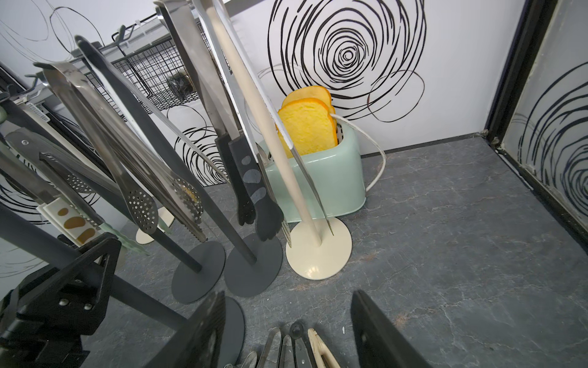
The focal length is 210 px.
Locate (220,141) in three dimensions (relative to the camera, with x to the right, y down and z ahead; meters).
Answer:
(-0.072, -0.042, 0.222)

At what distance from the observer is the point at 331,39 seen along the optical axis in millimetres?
436

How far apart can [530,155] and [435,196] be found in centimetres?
22.1

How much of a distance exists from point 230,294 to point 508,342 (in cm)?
43.0

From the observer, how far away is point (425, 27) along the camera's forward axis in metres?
0.399

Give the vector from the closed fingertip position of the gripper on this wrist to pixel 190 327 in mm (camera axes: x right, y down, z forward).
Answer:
(-34, -5, -25)

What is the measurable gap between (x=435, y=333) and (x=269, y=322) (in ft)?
0.834

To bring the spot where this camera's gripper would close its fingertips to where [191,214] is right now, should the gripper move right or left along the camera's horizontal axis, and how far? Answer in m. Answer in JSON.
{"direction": "left", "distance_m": 0.111}

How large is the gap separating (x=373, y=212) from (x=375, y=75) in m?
0.290

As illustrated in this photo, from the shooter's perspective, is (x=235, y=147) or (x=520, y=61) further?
(x=520, y=61)

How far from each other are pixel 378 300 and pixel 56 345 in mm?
387

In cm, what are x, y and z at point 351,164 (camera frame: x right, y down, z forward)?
(11.4, -3.1, 37.1)

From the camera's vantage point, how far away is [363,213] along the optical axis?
448mm

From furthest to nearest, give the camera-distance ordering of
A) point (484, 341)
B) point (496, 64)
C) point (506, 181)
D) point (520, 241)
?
point (496, 64), point (506, 181), point (520, 241), point (484, 341)

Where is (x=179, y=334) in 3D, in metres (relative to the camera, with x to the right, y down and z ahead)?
(-0.036, 0.046, 0.067)

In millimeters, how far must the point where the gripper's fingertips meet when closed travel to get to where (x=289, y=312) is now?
314

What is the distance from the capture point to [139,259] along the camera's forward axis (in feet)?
1.946

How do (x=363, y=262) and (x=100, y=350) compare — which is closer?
(x=363, y=262)

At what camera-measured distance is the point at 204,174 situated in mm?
755

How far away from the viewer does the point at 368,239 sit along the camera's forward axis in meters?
0.405

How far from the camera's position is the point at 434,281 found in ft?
1.063

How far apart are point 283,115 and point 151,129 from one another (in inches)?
8.03

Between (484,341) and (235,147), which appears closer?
(235,147)

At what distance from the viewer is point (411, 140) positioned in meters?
0.551

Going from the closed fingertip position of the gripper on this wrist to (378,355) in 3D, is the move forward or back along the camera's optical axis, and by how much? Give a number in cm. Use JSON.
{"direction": "back", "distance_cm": 2.6}

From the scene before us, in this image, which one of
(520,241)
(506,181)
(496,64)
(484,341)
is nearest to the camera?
(484,341)

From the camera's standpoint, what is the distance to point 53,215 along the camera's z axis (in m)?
0.269
